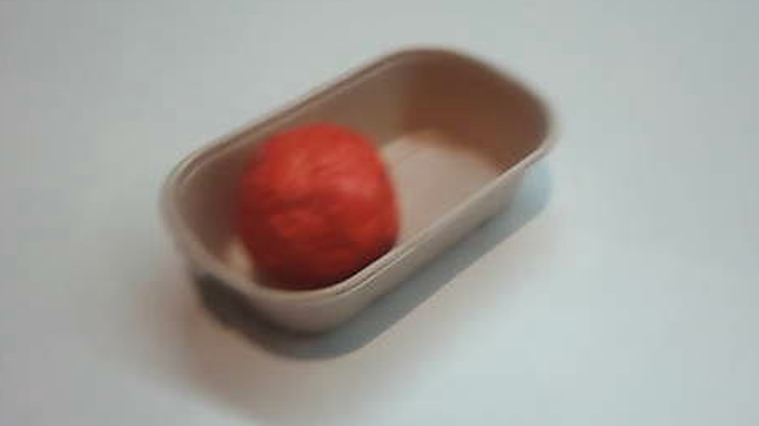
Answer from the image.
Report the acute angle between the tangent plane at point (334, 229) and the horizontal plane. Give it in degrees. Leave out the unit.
47
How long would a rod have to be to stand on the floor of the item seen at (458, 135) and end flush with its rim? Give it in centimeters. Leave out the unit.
4.6
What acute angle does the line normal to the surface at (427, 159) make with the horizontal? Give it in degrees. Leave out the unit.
90
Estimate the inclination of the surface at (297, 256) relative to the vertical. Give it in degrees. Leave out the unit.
23
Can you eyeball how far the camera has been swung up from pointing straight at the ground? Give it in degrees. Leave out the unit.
44
